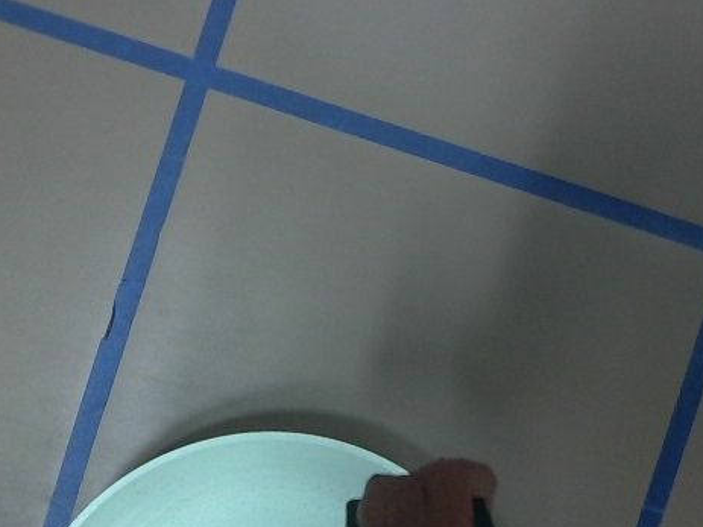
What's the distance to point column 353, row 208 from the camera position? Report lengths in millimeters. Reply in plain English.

Point column 353, row 208 has a depth from the camera of 298 mm.

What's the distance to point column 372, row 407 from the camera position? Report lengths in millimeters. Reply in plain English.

Point column 372, row 407 has a depth from the camera of 297 mm.

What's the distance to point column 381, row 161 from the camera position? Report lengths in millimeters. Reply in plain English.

Point column 381, row 161 has a depth from the camera of 298 mm.

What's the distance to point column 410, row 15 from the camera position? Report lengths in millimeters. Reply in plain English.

Point column 410, row 15 has a depth from the camera of 299 mm.

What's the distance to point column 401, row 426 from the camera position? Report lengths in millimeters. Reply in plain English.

Point column 401, row 426 has a depth from the camera of 297 mm.

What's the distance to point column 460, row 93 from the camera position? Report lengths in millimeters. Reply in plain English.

Point column 460, row 93 has a depth from the camera of 298 mm.

